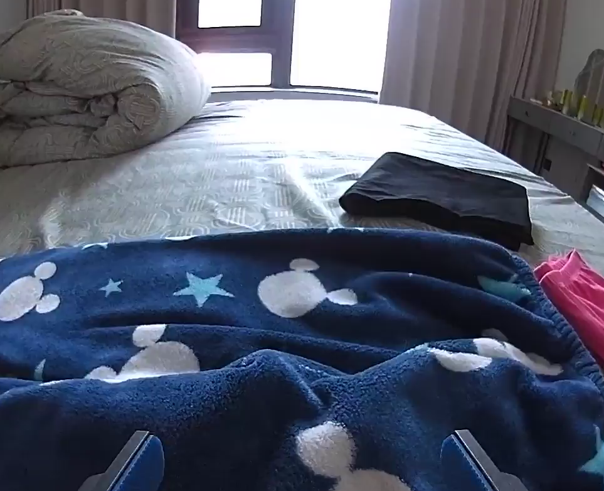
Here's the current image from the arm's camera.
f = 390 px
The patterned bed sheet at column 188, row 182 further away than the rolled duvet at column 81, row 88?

No.

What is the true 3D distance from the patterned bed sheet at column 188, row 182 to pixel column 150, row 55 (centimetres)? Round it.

50

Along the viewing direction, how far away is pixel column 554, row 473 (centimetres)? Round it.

17

